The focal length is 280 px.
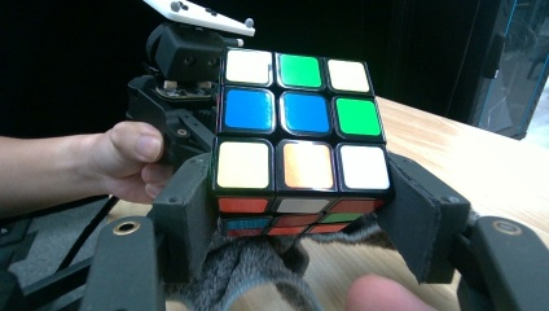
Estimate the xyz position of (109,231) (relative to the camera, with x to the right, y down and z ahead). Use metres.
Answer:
(-0.038, 0.017, 0.064)

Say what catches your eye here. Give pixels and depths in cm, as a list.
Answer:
- puzzle cube [301, 139]: 9.0 cm

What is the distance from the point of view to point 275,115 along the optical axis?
9.1 centimetres

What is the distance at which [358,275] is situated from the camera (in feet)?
0.804

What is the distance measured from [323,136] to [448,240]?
4.4 centimetres

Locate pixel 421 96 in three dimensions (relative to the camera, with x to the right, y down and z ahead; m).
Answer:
(0.729, -0.289, 1.383)

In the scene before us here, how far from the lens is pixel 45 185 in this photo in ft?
0.887

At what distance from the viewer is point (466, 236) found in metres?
0.069

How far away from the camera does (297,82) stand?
0.326ft

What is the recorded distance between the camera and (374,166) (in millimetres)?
90

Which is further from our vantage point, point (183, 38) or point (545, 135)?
point (545, 135)

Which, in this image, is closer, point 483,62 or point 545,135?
point 483,62

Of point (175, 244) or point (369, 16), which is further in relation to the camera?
point (369, 16)

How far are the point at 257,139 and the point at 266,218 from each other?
0.030m

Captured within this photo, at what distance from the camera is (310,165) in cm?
8.6

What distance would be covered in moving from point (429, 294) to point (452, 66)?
1313mm

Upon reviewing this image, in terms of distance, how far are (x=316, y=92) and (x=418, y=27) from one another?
1475 millimetres

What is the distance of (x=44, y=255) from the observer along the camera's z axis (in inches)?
46.84
